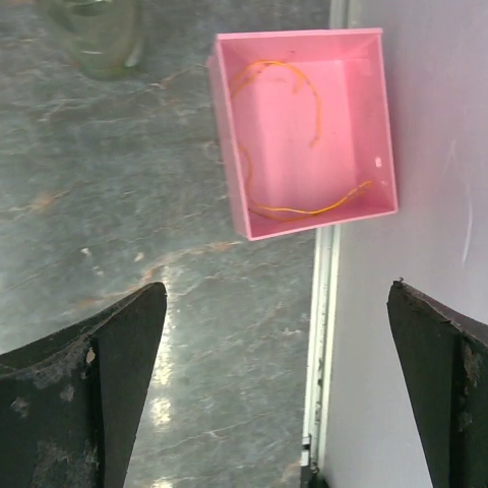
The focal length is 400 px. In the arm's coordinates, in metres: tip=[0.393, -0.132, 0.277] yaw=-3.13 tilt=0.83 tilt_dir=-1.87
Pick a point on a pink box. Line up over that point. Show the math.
Pink box: at (299, 96)
Going straight down, the gripper lands at: (194, 237)
Offset right in the picture ≈ 0.110 m
Offset up in the picture ≈ 0.143 m
Picture right, in the arm's axes = (cos(yaw), sin(yaw)) = (cos(-3.13), sin(-3.13)) = (-1.000, -0.012)
Picture up, in the arm's axes = (-sin(yaw), cos(yaw)) = (0.012, -1.000)
Move = offset right × picture right + offset up × picture up = 0.110 × (-1.000, -0.012) + 0.143 × (0.012, -1.000) = (-0.108, -0.144) m
New position = tip + move = (0.393, -0.132) + (-0.108, -0.144) = (0.285, -0.276) m
Length of the move = √((-0.108)² + (-0.144)²) = 0.180 m
Lined up before moving (within 0.02 m)? 0.180 ≥ 0.02, so no
